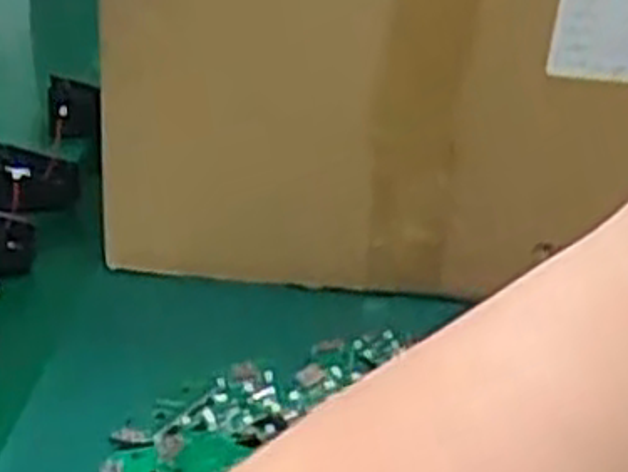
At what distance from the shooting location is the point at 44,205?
800mm

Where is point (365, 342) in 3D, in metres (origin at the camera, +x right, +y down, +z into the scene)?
(0.029, 0.059, 0.657)

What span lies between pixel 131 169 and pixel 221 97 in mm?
69

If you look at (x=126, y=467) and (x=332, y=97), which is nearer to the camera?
(x=126, y=467)

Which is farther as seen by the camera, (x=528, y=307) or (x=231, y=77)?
(x=231, y=77)

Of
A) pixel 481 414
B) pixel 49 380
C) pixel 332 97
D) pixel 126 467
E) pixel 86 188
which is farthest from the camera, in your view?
pixel 86 188

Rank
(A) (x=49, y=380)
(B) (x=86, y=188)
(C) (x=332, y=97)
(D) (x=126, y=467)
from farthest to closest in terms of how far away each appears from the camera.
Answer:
1. (B) (x=86, y=188)
2. (C) (x=332, y=97)
3. (A) (x=49, y=380)
4. (D) (x=126, y=467)

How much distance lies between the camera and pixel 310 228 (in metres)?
0.745

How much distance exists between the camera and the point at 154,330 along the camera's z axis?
2.239ft

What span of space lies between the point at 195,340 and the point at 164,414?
0.348 ft

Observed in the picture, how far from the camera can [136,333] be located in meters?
0.679

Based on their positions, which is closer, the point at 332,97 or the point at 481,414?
the point at 481,414

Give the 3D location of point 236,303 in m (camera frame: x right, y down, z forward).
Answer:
(-0.046, 0.041, 0.704)

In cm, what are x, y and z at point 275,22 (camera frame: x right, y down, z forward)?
(-2.2, -11.7, 65.3)

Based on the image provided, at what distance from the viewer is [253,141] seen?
0.705m

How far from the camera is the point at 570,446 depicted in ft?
0.746

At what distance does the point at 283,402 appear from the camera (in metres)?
0.573

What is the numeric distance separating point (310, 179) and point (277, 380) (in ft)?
0.582

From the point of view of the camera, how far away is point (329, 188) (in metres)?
0.739

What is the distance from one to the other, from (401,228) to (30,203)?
0.259 meters

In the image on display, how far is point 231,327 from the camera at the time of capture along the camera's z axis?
0.694 m

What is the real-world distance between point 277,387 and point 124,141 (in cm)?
18.0

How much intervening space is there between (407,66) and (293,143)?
0.082 meters
